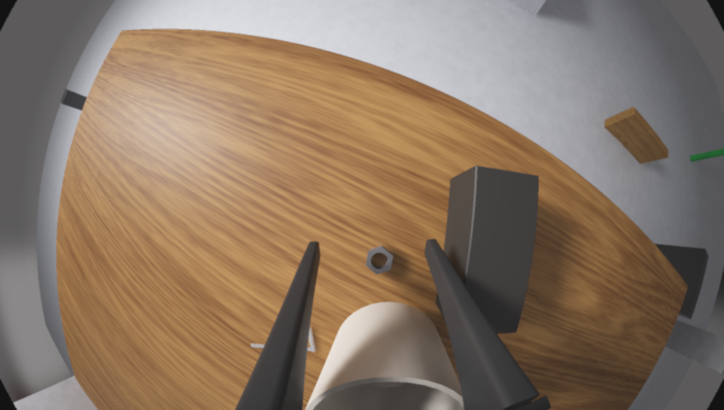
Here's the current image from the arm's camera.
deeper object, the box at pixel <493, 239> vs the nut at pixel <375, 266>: the nut
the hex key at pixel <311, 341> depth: 195 mm
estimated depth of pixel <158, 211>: 219 mm
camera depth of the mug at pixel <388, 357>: 110 mm
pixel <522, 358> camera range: 179 mm
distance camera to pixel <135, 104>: 233 mm
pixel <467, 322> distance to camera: 93 mm
